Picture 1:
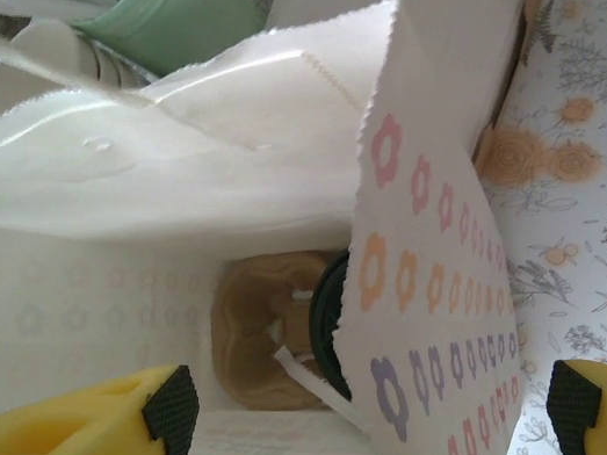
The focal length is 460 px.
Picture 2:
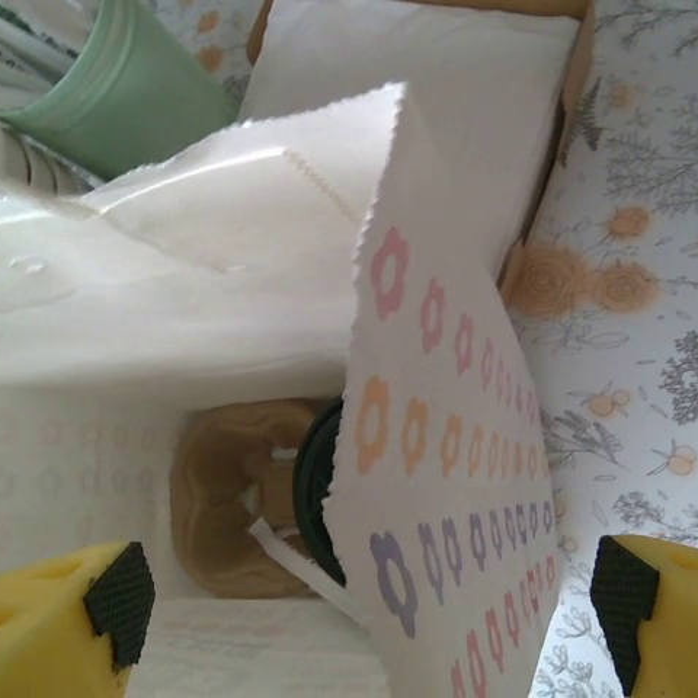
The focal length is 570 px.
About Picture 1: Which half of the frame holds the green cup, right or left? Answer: left
